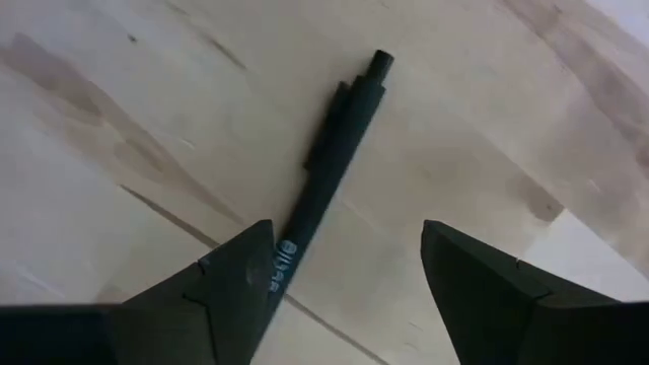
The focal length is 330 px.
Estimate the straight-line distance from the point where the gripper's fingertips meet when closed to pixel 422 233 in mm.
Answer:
22

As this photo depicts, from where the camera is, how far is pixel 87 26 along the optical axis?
99mm

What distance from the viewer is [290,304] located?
0.118 meters

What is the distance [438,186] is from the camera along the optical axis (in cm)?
11.2

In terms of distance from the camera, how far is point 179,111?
104mm

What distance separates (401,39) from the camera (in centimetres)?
10.2

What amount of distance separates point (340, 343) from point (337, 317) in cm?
1.1

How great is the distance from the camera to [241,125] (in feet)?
0.347

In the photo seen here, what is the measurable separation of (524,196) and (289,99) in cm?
8.6

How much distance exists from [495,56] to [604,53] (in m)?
0.036

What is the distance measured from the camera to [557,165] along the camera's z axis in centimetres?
11.1

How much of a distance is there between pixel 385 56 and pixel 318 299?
8.5 cm

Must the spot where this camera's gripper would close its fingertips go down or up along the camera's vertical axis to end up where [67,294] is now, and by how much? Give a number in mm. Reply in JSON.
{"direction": "down", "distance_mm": 22}

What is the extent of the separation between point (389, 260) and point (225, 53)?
87 mm

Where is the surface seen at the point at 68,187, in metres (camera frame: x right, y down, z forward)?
(-0.084, 0.002, 0.108)

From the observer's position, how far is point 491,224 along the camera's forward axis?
11.5cm

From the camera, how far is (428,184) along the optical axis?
4.38 inches

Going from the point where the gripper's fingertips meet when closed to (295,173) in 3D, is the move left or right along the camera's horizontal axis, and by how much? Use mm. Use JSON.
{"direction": "left", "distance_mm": 20}

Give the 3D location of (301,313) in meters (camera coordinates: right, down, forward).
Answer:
(-0.008, 0.048, 0.119)

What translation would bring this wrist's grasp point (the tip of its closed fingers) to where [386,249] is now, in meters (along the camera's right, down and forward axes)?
(0.012, 0.006, 0.006)

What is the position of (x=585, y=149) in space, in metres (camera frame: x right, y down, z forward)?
(0.089, -0.010, 0.111)

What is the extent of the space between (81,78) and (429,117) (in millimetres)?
110
